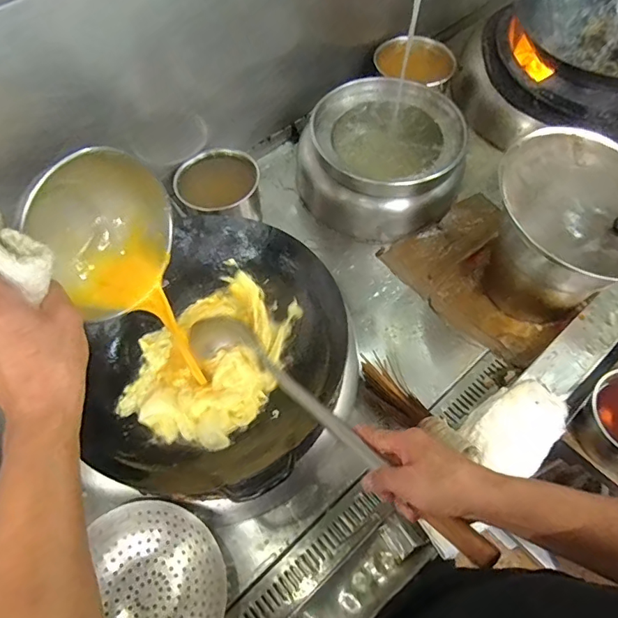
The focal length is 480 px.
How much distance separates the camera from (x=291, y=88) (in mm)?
1177

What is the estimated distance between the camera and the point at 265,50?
105.4cm

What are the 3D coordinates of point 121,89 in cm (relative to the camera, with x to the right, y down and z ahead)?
(-36.5, -42.6, 92.6)

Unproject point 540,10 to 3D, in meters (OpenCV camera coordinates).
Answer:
(0.616, -0.796, 1.272)

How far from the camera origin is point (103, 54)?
0.879m

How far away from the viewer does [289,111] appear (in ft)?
3.987

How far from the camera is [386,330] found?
976 millimetres

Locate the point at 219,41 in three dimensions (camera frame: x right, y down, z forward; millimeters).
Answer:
(-183, -546, 975)

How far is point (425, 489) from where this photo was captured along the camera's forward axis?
48.1cm

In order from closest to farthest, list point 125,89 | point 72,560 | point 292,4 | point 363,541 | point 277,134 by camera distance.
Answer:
point 72,560, point 363,541, point 125,89, point 292,4, point 277,134

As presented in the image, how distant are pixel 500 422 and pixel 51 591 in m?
0.689

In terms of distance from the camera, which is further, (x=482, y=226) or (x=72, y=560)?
(x=482, y=226)

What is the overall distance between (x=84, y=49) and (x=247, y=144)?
397 millimetres

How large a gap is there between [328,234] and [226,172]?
0.265 metres

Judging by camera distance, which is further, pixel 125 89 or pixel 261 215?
pixel 261 215

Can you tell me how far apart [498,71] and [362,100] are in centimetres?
39.4

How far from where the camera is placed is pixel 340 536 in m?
0.803

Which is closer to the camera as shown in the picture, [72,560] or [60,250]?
[72,560]

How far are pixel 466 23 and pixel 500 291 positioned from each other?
2.780 feet

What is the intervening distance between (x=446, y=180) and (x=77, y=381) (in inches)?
35.04

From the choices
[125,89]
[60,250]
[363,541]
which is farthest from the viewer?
[125,89]

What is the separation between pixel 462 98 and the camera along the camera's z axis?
133.3 centimetres

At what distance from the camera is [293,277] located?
2.663ft
